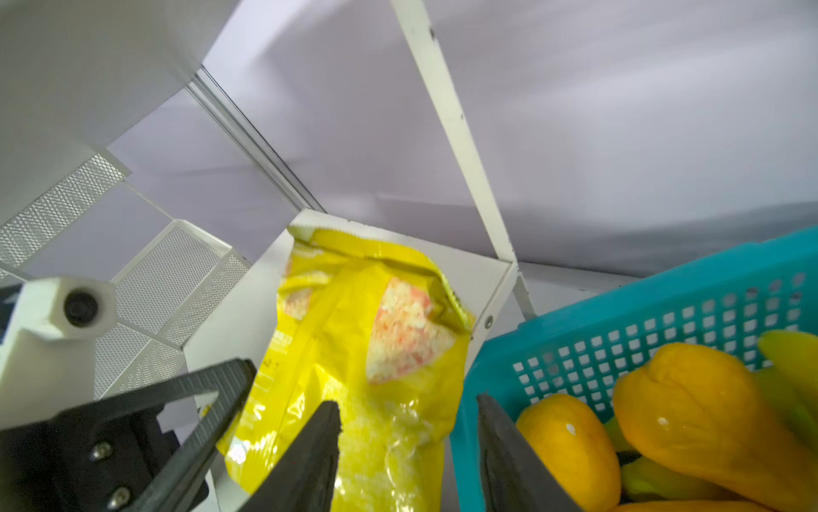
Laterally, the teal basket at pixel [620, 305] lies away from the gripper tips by 0.13 metres right.
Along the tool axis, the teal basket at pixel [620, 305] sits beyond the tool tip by 0.08 metres.
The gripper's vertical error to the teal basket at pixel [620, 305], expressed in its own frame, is 0.02 metres down.
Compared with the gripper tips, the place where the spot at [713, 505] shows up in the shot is lower.
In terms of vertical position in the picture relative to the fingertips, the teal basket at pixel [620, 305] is further up.
